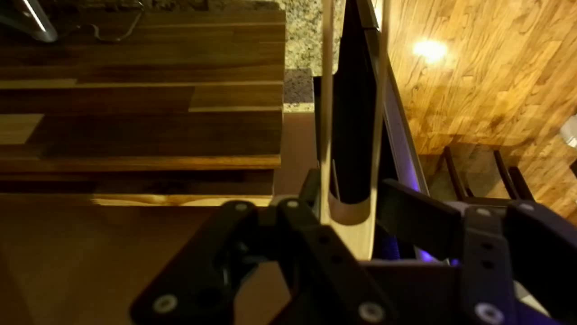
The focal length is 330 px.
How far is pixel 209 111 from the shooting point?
39.1cm

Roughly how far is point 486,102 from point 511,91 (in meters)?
0.141

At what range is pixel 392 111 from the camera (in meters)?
0.634

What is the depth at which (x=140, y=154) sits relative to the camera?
350 millimetres

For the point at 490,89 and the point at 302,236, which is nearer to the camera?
the point at 302,236

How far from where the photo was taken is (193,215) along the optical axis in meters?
0.454

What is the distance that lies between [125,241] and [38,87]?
225mm

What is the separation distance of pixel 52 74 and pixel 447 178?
2.649 metres

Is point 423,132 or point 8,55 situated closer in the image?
point 8,55

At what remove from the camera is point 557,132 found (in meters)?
2.235

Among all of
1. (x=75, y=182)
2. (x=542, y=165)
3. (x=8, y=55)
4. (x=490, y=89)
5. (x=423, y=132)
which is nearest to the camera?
(x=75, y=182)

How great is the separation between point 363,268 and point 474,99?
2.270 metres

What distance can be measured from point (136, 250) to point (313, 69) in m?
0.452

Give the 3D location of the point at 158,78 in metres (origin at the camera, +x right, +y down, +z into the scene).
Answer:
(-0.172, -0.110, 0.431)

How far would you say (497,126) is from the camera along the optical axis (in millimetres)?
2208

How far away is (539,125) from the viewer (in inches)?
86.34

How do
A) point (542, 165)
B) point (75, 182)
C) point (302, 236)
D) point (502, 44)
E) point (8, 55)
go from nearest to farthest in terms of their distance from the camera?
1. point (302, 236)
2. point (75, 182)
3. point (8, 55)
4. point (502, 44)
5. point (542, 165)

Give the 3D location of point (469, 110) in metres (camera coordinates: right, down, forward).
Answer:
(1.137, -0.332, 2.098)

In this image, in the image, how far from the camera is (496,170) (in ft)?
8.264

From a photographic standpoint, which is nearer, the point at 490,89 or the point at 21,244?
the point at 21,244

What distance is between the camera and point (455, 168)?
8.408 feet

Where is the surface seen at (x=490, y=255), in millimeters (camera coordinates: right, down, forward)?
(53, 25, 88)

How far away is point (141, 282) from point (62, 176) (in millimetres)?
155
